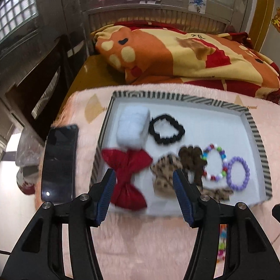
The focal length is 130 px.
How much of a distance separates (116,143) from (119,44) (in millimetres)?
216

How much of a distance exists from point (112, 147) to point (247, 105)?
38.0cm

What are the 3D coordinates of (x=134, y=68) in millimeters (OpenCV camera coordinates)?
(-12, -155, 260)

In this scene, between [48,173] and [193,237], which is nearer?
[193,237]

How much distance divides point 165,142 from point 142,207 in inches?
4.59

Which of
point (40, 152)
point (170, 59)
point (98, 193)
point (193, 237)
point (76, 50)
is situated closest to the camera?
point (98, 193)

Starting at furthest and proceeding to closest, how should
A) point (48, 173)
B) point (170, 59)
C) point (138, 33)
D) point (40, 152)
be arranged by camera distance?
1. point (40, 152)
2. point (138, 33)
3. point (170, 59)
4. point (48, 173)

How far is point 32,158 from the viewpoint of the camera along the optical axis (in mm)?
503

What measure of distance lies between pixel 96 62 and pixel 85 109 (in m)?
0.27

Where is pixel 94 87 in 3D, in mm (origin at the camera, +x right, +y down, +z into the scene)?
(-127, -148, 337)

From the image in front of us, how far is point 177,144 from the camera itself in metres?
0.24

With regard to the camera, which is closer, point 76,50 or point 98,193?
point 98,193

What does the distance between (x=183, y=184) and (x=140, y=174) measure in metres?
0.12

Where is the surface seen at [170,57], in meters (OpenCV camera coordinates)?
(0.062, -0.173, 0.235)

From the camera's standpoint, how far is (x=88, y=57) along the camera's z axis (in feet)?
1.46

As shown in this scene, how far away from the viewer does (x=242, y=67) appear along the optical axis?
237 millimetres

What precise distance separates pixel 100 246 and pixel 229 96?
42.5cm

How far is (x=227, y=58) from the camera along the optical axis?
0.807 ft

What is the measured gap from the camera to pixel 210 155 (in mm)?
222

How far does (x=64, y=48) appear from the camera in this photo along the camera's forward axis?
1.335 feet

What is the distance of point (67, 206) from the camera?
0.233 feet

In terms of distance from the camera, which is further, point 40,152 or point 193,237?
point 40,152

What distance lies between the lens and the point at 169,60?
9.45 inches
